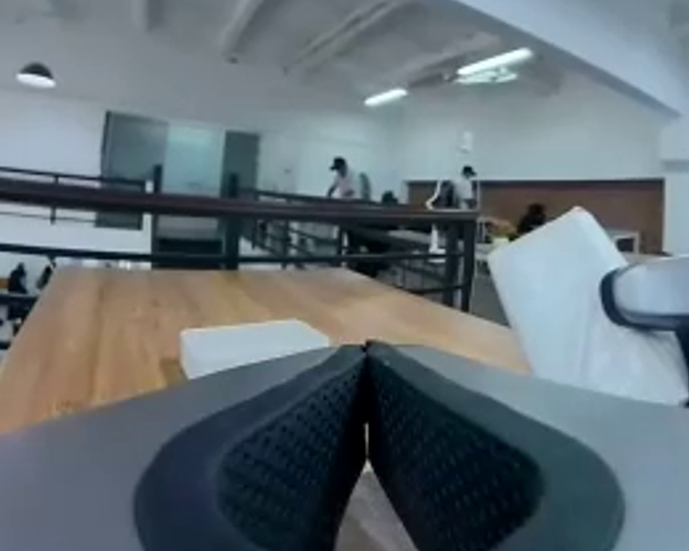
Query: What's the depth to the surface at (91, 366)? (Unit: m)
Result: 0.605
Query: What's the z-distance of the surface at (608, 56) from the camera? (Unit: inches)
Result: 100.4
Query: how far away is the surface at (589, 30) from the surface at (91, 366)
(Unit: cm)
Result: 354.8
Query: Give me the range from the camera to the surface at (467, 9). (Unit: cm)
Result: 183.8
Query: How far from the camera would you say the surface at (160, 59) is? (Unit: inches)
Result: 209.6
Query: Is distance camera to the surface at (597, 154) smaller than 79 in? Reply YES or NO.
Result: NO.
